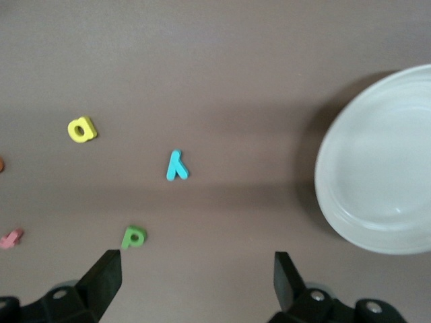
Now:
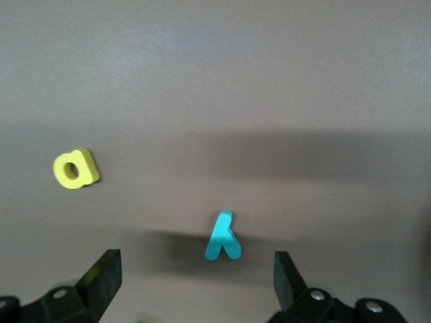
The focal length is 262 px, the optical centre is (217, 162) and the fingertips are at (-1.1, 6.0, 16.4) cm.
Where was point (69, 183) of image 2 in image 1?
[78, 139]
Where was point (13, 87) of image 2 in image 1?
[35, 80]
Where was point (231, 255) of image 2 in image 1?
[181, 176]
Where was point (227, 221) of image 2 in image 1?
[177, 155]
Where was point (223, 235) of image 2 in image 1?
[176, 164]
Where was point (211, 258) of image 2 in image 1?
[169, 179]
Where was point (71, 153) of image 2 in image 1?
[78, 120]
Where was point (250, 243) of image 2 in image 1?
[193, 169]
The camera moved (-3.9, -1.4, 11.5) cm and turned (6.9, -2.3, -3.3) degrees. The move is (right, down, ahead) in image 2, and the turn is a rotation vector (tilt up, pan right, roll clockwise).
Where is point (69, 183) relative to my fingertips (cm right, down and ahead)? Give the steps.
In image 1: (78, 139)
Lens distortion: small, but the shift is too small to rely on once the turn is undone
Estimated depth: about 17.3 cm
Right of the camera = (x - centre x) * depth / focal length = (69 - 217) * 17.3 / 262 = -9.8 cm
Down from the camera = (y - centre y) * depth / focal length = (183 - 162) * 17.3 / 262 = 1.4 cm
From the fingertips = (right, down, depth) - fingertips = (-9.8, 1.4, 17.3) - (-1.1, 6.0, 16.4) = (-8.7, -4.6, 0.9) cm
Would closing now pinch that exact spot? no
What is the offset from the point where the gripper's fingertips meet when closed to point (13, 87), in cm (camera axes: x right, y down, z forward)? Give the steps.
In image 1: (35, 80)
Lens distortion: small
With the camera's turn undone = (35, 80) rotated by (-6.9, 2.3, 3.3) degrees = (59, 106)
Shift in x = 59 - 13 = 46 px
Pixels from centre = 59 - 217 = -158 px
Depth = (focal length * move right - pixels from centre * move ahead) / shift = (262 * (-3.9) - (-158) * 11.5) / 46 = (-1021.8 - (-1817)) / 46 = 795.2 / 46 = 17.3 cm
Right of the camera: about -13.6 cm
Down from the camera: about -5.1 cm
From the fingertips = (right, down, depth) - fingertips = (-13.6, -5.1, 17.3) - (-1.1, 6.0, 16.4) = (-12.5, -11.1, 0.9) cm
Would closing now pinch that exact spot? no
